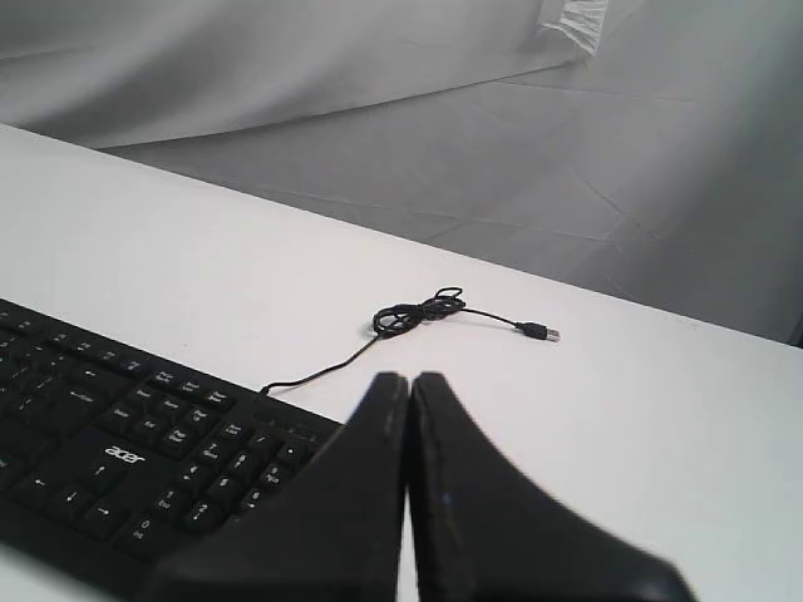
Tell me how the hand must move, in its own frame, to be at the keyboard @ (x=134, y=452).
146 mm left, then 137 mm down, then 188 mm forward
